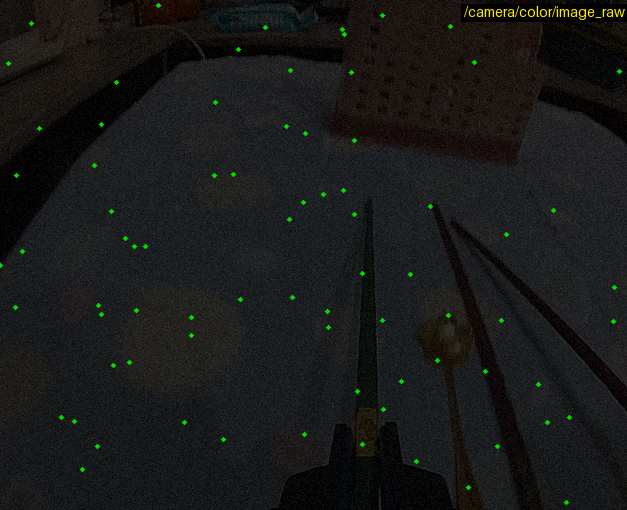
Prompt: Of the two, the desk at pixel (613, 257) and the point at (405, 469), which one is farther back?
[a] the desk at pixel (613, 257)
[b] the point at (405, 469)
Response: a

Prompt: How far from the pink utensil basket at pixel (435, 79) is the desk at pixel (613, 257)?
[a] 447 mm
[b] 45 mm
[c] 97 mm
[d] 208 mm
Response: d

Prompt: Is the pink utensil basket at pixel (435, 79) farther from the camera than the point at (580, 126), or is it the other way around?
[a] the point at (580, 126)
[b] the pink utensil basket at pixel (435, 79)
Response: a

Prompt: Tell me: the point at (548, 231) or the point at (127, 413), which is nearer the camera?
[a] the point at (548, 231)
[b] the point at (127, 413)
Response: b

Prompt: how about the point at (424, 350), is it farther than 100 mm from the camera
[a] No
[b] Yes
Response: b

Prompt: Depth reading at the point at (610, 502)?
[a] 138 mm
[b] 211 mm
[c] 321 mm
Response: a

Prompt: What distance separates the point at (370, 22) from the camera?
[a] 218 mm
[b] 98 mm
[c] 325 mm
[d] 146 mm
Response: c

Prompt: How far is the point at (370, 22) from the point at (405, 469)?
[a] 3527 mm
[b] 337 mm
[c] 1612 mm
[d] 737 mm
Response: b

